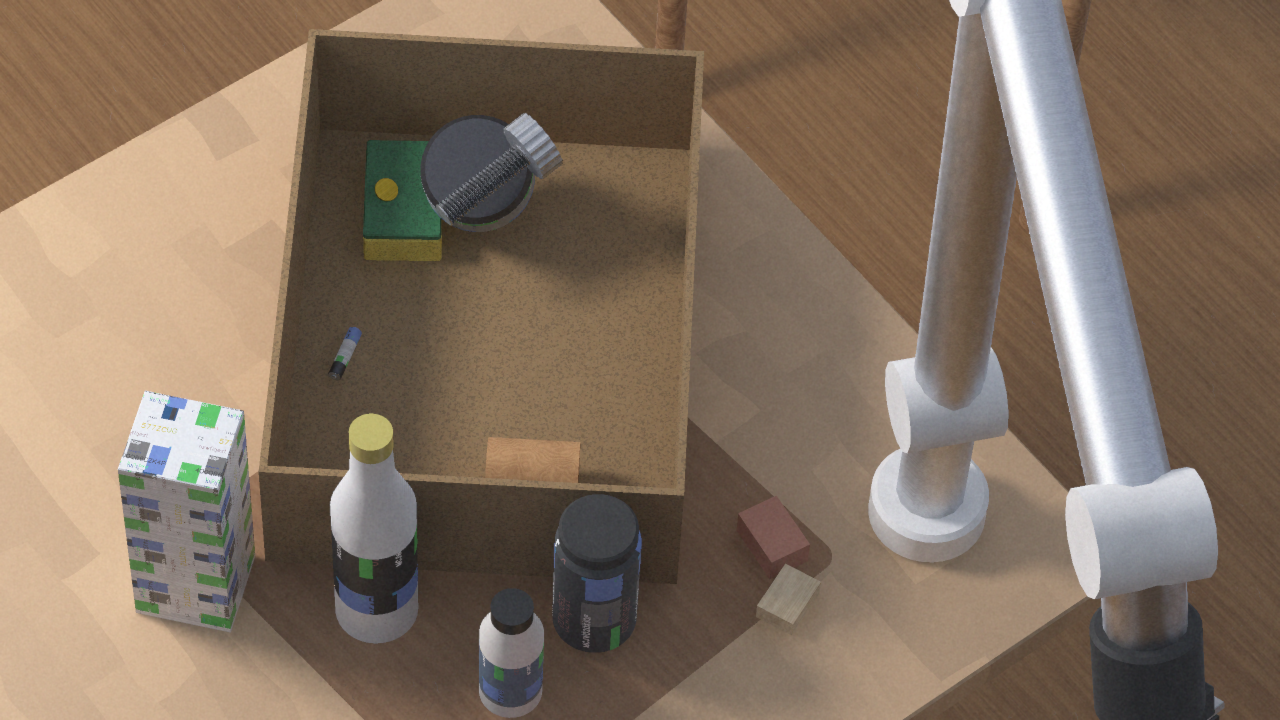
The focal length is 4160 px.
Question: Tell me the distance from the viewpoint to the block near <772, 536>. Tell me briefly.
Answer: It's about 3.03m away.

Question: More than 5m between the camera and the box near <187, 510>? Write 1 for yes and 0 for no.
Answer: 0

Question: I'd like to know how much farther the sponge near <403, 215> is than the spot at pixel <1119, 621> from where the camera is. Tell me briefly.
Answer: About 0.71m.

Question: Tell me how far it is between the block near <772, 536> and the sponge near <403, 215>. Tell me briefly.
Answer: Straight line: 0.39m.

